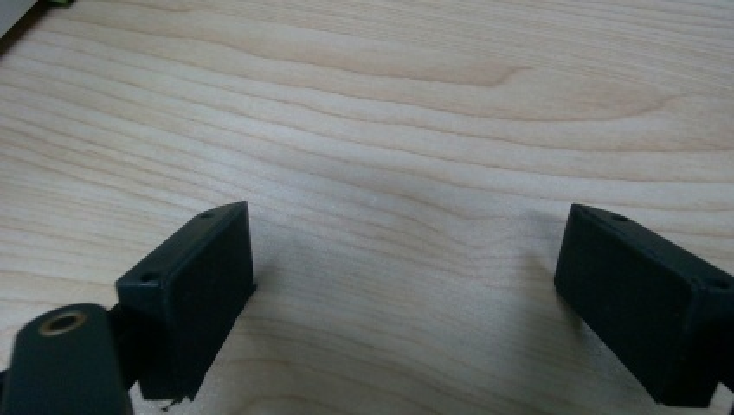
How far back from the lens is the surface at <156, 47>? (Unit: cm) A rough figure will do. Number only.

14

How far back from the lens is the surface at <599, 227>? (Unit: cm) A rough figure will do. Number only.

8

How far back from the lens is the surface at <158, 25>? (Unit: cm) A rough figure will do. Number only.

15

How far back from the lens is the surface at <390, 59>? (Unit: cm) A rough figure will do. Number only.

14

How far back from the lens is the surface at <70, 42>? (Unit: cm) A rough figure will do. Number only.

15

How far back from the lens is the surface at <309, 151>? (Unit: cm) A rough figure will do. Number only.

12

Can you tell how far the surface at <608, 225> is from the camera? (Unit: cm) A rough figure will do. Number only.

7

Say how far the surface at <309, 151> is from the surface at <156, 47>. (Unit: cm) A rough figure will do. Number only.

8

